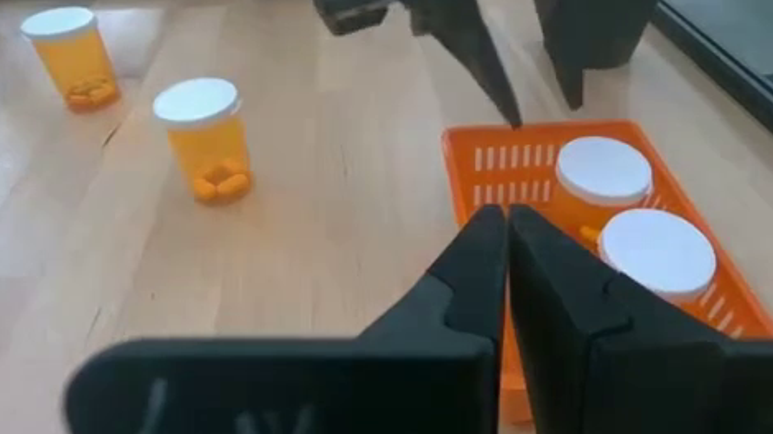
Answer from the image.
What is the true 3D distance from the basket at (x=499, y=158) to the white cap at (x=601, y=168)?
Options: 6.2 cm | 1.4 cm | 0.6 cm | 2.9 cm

6.2 cm

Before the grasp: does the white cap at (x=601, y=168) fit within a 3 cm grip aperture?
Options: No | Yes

No

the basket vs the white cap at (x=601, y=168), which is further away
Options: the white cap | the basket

the basket

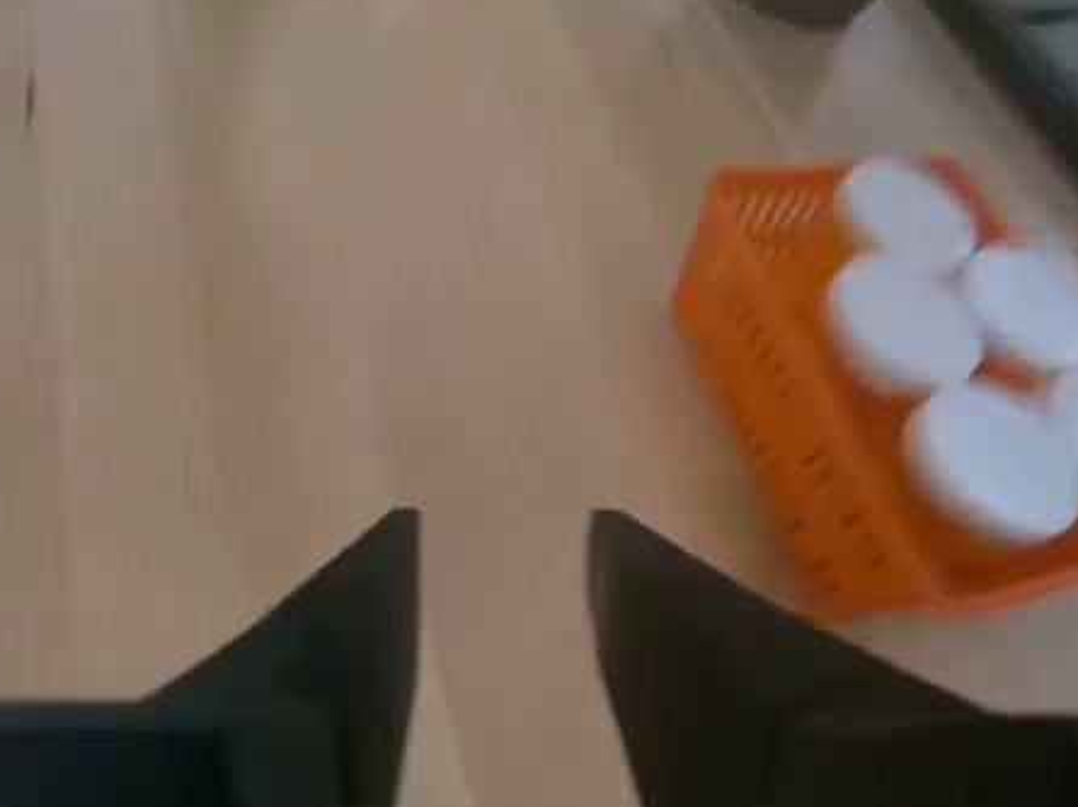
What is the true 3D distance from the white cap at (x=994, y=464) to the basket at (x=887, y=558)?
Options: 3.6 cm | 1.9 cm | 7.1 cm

3.6 cm

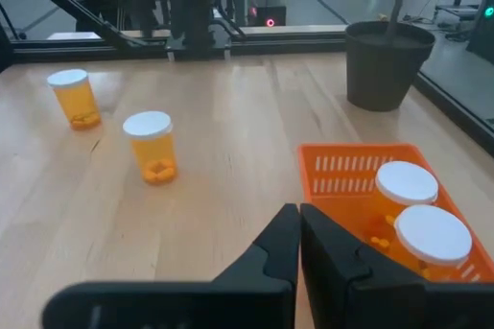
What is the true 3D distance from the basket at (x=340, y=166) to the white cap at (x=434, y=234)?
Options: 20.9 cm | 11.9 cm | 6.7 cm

11.9 cm

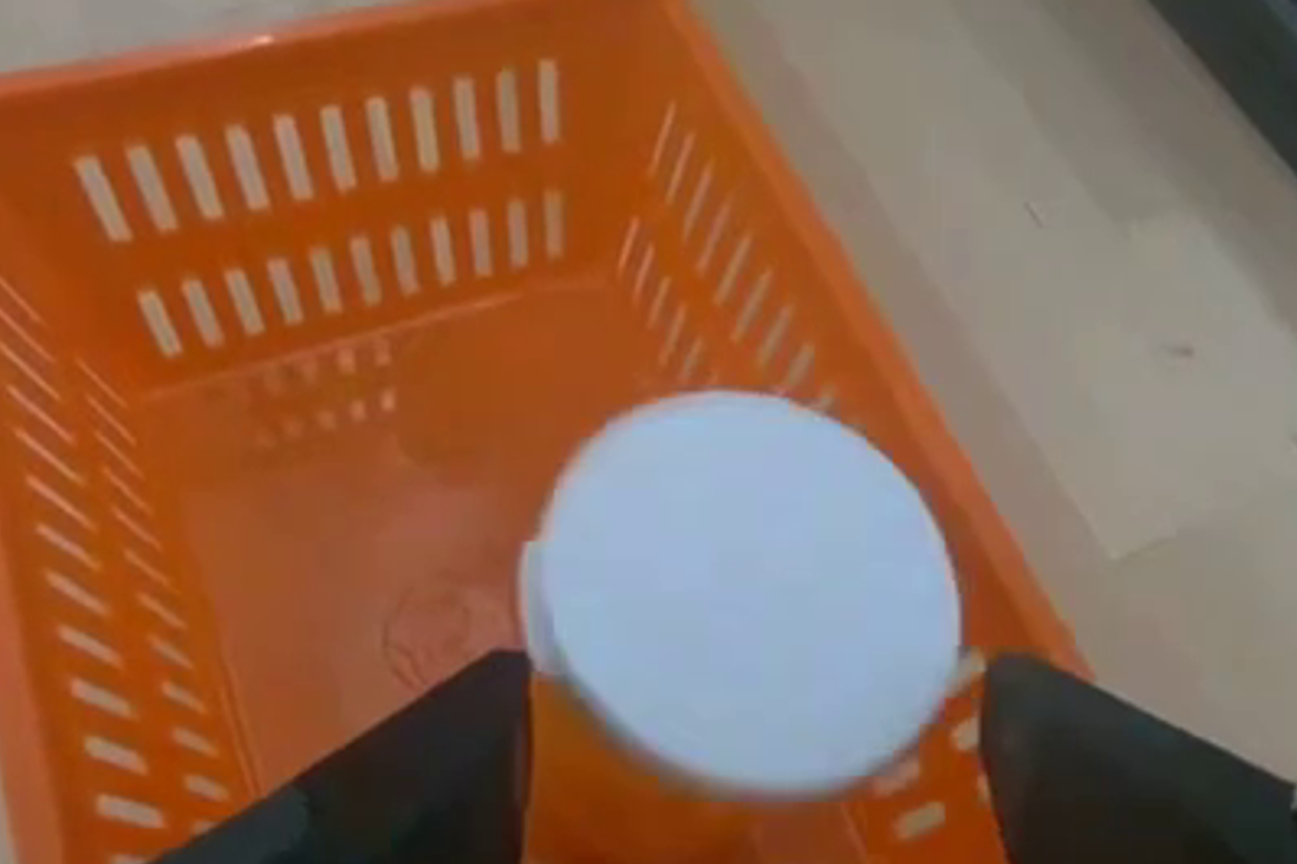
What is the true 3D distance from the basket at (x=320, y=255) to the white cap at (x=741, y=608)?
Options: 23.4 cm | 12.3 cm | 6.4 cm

12.3 cm

